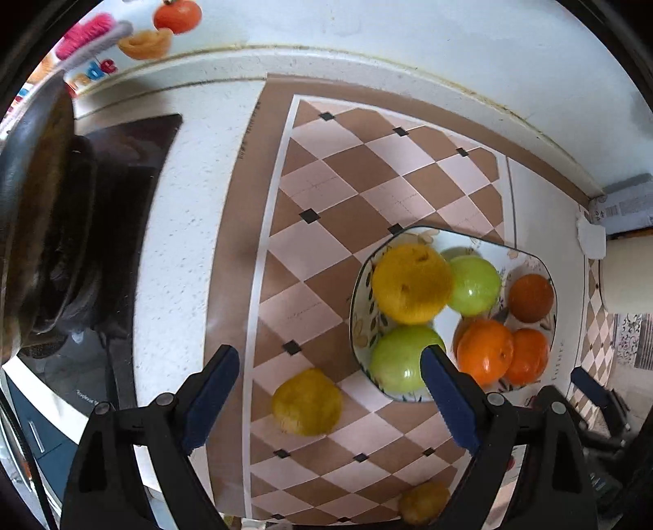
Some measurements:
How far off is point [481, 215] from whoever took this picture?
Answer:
24.5 centimeters, roughly.
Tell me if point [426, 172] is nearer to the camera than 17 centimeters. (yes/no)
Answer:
no
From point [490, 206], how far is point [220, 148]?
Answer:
~31.3 centimeters
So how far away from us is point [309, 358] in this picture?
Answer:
Depth: 21.9 centimeters.
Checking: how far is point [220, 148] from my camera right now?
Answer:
Approximately 22.0 centimeters.
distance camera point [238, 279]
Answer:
21.6 centimeters.
